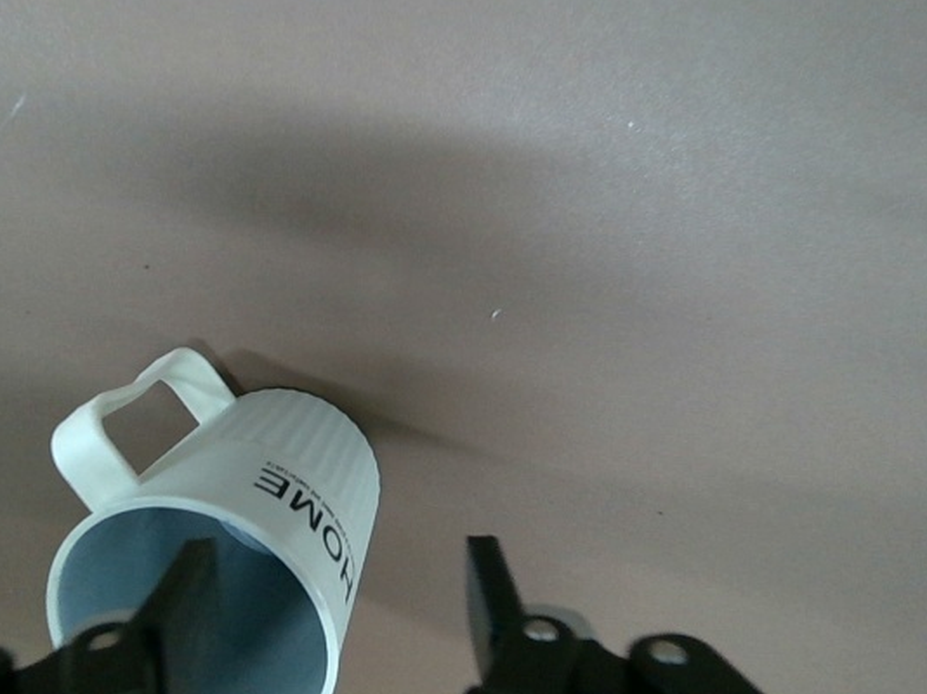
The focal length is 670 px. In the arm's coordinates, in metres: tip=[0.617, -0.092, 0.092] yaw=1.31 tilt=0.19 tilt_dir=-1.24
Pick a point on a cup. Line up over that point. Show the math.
Cup: at (271, 477)
Going straight down, the gripper lands at: (394, 422)
Error right in the picture ≈ -0.028 m
Error up in the picture ≈ 0.006 m (measured parallel to the ground, though from here the point appears below the landing spot)
Picture right, in the arm's axes = (cos(yaw), sin(yaw)) = (cos(1.31), sin(1.31)) = (0.258, 0.966)
Picture up, in the arm's axes = (-sin(yaw), cos(yaw)) = (-0.966, 0.258)
Move = error right · picture right + error up · picture up = -0.028 · (0.258, 0.966) + 0.006 · (-0.966, 0.258) = (-0.013, -0.025) m
Goal = tip + move = (0.617, -0.092) + (-0.013, -0.025) = (0.604, -0.117) m
Length of the move = √((-0.013)² + (-0.025)²) = 0.028 m
Lined up to begin with (within 0.02 m)? 0.028 ≥ 0.02, so no
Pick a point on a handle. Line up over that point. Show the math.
Handle: at (91, 464)
Going straight down, the gripper lands at: (394, 422)
Error right in the picture ≈ -0.074 m
Error up in the picture ≈ 0.015 m (measured parallel to the ground, though from here the point appears below the landing spot)
Picture right, in the arm's axes = (cos(yaw), sin(yaw)) = (cos(1.31), sin(1.31)) = (0.258, 0.966)
Picture up, in the arm's axes = (-sin(yaw), cos(yaw)) = (-0.966, 0.258)
Move = error right · picture right + error up · picture up = -0.074 · (0.258, 0.966) + 0.015 · (-0.966, 0.258) = (-0.034, -0.068) m
Goal = tip + move = (0.617, -0.092) + (-0.034, -0.068) = (0.583, -0.160) m
Length of the move = √((-0.034)² + (-0.068)²) = 0.076 m
Lined up to begin with (within 0.02 m)? 0.076 ≥ 0.02, so no
